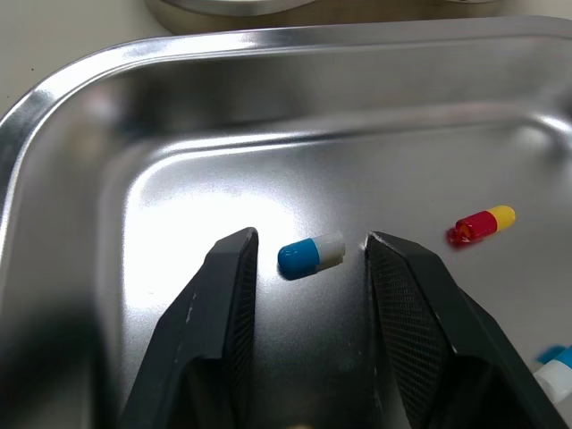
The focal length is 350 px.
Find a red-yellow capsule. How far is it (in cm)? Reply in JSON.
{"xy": [483, 222], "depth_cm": 10.7}
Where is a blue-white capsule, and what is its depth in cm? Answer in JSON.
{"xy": [310, 253], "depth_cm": 10.2}
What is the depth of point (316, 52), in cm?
10.7
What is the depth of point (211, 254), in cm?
7.9
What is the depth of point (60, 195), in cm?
9.1
